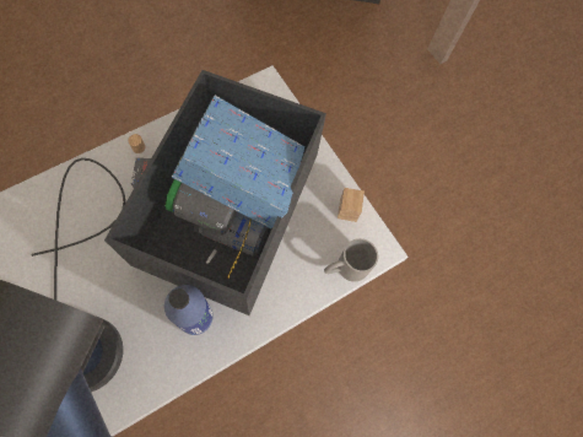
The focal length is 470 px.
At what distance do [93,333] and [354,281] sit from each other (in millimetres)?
595

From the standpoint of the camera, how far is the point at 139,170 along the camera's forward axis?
99.0 centimetres

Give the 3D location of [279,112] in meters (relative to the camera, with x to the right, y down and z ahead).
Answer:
(-0.024, -0.212, 0.938)

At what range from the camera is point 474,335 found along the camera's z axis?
69.51 inches

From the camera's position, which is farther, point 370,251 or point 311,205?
point 311,205

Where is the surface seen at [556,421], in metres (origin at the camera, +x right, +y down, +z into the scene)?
(0.899, 0.688, 1.682)

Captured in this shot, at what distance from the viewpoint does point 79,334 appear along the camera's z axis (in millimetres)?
432

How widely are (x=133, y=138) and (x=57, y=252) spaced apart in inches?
11.09

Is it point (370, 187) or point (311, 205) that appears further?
point (370, 187)

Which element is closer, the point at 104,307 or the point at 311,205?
the point at 104,307

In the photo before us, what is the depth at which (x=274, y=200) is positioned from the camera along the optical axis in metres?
0.804

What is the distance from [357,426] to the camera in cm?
164.1

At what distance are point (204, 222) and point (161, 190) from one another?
149 millimetres

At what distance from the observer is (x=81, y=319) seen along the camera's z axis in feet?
1.417

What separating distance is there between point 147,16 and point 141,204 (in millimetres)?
1678

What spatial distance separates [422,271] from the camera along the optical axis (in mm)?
1837

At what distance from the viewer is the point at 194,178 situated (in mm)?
787

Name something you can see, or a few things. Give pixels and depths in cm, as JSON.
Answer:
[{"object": "bottle", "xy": [188, 309], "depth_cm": 76.2}, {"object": "block", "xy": [350, 204], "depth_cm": 95.3}, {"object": "box", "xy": [241, 163], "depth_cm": 80.7}]
